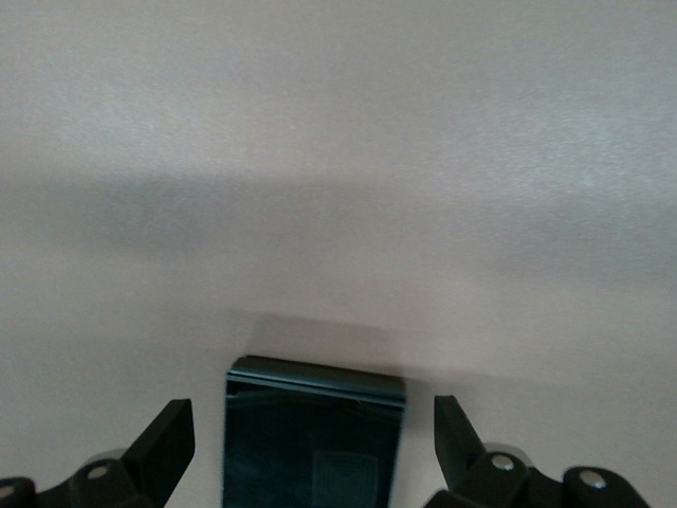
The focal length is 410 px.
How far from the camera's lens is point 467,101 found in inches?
5.83

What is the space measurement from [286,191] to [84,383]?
0.13 meters

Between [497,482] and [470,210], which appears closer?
[497,482]

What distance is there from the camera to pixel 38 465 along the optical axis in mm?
194

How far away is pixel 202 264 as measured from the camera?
17.0 centimetres

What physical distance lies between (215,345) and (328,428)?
59 mm

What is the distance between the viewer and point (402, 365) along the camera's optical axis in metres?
0.17

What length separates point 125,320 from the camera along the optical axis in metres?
0.18

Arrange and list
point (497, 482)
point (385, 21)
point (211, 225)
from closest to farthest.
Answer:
point (497, 482)
point (385, 21)
point (211, 225)

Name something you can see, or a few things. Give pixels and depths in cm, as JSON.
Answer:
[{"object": "black glossy phone", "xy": [315, 443], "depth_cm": 15.9}]

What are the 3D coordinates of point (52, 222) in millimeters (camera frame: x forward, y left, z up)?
(176, 125, 14)

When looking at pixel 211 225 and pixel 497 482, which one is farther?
pixel 211 225

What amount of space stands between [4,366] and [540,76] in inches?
10.21

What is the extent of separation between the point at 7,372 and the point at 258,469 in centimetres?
12.9

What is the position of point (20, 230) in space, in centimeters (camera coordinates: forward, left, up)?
(17.8, 14.1, 1.1)

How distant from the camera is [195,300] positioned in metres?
0.17

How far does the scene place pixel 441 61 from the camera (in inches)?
5.79

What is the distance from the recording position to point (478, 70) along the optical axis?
14.6 cm
